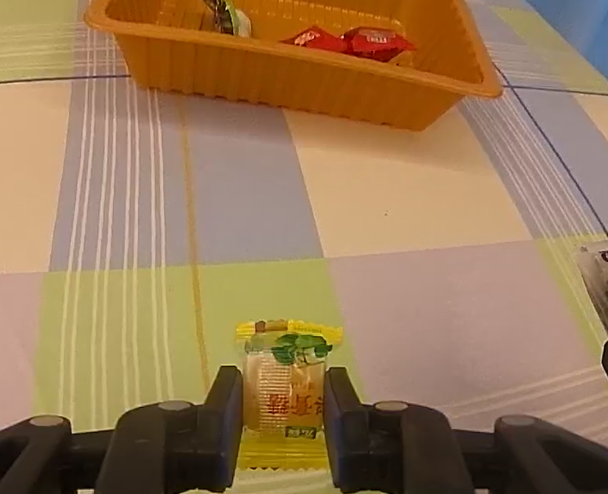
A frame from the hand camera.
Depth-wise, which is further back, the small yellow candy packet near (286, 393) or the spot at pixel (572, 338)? The spot at pixel (572, 338) lies farther out.
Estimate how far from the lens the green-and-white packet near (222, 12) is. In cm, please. 41.7 centimeters from the camera.
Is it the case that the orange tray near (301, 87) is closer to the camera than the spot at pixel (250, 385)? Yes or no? no
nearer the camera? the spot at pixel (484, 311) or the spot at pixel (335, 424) The spot at pixel (335, 424) is closest.
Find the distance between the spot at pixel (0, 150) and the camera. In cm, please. It's about 32.6 centimeters away.
